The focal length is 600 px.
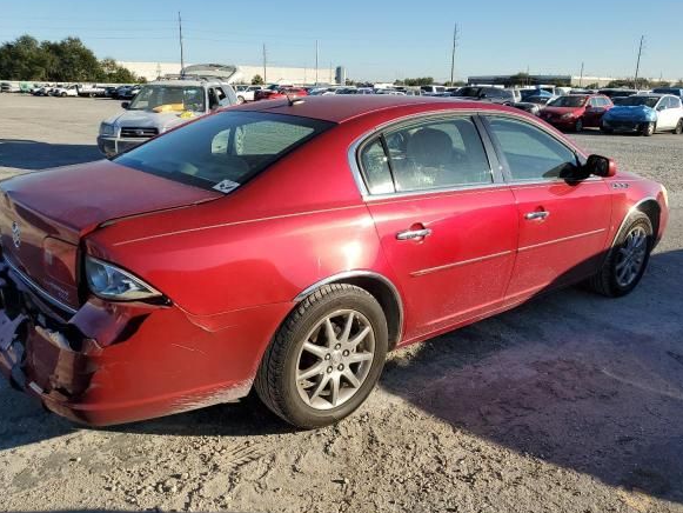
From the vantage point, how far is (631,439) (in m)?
3.11

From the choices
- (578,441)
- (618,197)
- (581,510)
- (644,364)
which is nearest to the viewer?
(581,510)

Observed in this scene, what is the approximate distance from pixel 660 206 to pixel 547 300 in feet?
4.40

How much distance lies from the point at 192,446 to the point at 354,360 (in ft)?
2.95

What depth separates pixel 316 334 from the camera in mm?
2942

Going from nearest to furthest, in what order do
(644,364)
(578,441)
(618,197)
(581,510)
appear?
(581,510) < (578,441) < (644,364) < (618,197)

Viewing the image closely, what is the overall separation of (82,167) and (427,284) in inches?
82.2

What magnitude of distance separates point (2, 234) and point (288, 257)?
160 cm

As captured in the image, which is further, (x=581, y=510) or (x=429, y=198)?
(x=429, y=198)

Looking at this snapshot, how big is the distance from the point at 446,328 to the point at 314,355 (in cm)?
106

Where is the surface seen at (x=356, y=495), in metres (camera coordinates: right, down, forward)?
(0.07, 1.03, 2.59)

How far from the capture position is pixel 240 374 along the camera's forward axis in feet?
8.87

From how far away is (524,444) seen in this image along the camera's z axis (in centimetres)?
303

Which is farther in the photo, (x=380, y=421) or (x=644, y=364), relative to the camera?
(x=644, y=364)

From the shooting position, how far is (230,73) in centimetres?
1796

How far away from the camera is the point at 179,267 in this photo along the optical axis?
7.95 feet

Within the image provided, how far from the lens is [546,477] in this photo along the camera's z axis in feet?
9.13

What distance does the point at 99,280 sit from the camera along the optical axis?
239cm

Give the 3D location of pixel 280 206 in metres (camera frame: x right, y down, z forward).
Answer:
(-0.28, -0.23, 2.79)

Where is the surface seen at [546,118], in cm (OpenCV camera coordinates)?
(868, -586, 2588)

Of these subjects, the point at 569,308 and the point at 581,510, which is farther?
the point at 569,308

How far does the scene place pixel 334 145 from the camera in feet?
10.1

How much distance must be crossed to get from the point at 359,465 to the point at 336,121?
69.2 inches
